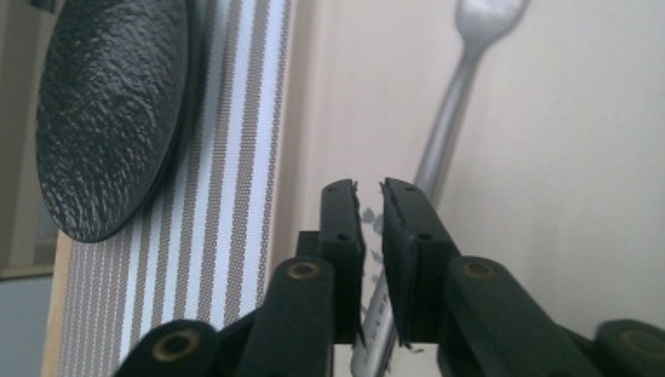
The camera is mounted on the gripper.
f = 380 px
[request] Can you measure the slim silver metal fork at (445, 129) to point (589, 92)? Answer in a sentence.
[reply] A straight line from the slim silver metal fork at (445, 129) to point (589, 92) would be 0.044 m long.
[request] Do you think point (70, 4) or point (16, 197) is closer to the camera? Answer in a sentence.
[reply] Comparing how far point (70, 4) and point (16, 197) are from the camera, the nearer is point (70, 4).
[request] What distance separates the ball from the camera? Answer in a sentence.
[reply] I'd need a view that shows the ball, and this one doesn't.
